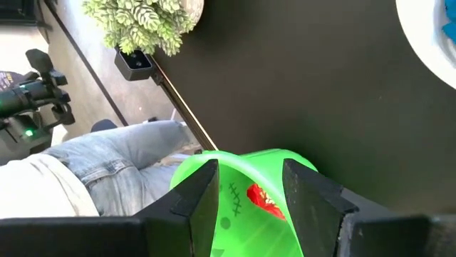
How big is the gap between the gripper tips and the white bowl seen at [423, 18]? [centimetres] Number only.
13
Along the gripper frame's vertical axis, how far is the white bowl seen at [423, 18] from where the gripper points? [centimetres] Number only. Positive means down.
-7
